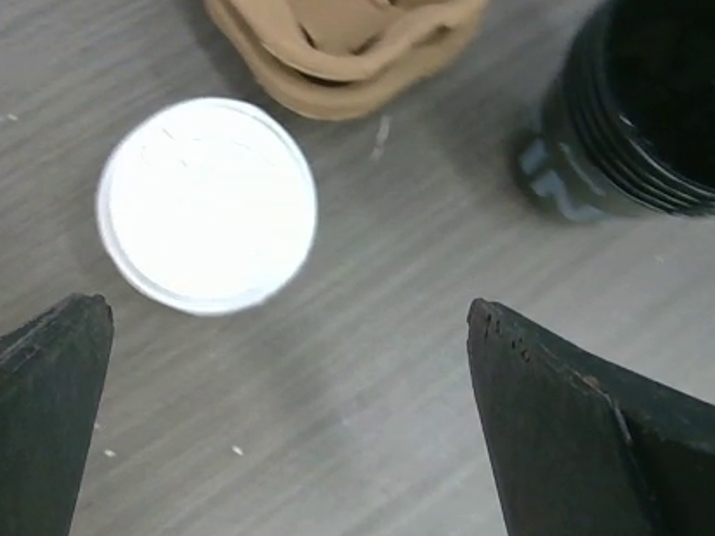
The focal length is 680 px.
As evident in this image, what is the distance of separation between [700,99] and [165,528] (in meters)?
0.28

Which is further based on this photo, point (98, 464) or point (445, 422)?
point (445, 422)

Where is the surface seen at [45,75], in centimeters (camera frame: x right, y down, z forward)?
(-14.9, -9.2, 31.0)

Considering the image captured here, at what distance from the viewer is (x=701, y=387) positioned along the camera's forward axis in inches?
13.18

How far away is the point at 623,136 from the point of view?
0.723ft

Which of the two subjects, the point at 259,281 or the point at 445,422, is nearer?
the point at 259,281

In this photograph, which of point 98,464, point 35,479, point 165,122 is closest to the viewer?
point 35,479

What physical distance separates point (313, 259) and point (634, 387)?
228mm

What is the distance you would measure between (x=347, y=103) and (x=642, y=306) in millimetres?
176

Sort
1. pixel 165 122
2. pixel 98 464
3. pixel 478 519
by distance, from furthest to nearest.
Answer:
pixel 478 519 > pixel 98 464 > pixel 165 122

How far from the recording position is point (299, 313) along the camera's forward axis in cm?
31.3

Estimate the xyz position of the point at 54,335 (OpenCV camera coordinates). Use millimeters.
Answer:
(-52, 12, 114)

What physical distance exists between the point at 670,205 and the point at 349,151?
0.15m

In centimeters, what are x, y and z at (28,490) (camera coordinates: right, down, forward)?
(-5.1, 3.5, 10.4)

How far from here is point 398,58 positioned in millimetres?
253

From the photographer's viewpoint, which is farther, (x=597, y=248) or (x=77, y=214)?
(x=597, y=248)

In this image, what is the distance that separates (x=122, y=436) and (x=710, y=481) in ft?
0.89

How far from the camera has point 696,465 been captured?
70 millimetres

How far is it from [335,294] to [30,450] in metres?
0.22

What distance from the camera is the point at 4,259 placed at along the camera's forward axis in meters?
0.30

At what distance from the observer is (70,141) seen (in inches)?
12.10

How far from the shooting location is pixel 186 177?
270 mm

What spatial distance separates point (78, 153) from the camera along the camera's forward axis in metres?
0.31
